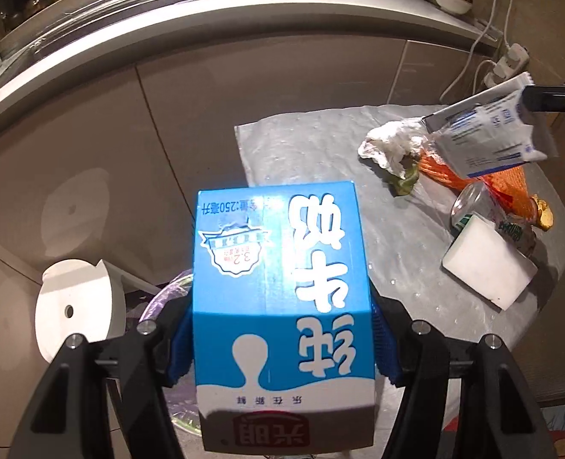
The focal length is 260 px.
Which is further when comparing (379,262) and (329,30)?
(329,30)

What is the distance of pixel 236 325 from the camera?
8.4 centimetres

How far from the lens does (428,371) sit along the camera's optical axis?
0.057m

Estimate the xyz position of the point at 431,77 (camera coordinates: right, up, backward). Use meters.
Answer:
(0.327, 0.326, -0.436)

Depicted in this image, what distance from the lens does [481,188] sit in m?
0.220

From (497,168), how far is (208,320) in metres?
0.222

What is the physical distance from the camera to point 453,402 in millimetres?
173

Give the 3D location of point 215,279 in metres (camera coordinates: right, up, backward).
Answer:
(-0.024, -0.018, -0.090)

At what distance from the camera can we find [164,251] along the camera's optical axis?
0.680 m

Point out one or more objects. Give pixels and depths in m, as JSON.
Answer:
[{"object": "flat paper packet", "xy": [496, 135], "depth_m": 0.134}, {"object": "blue-and-white milk carton", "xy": [281, 299], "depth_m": 0.087}]

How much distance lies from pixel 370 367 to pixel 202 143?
16.89 inches

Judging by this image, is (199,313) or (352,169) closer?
(199,313)

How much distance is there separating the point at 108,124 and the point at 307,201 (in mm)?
372

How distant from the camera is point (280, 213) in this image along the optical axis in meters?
0.097

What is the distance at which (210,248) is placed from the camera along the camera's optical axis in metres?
0.094

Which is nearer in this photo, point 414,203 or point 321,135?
point 414,203

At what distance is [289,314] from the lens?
85 millimetres

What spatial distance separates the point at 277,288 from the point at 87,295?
2.010 ft
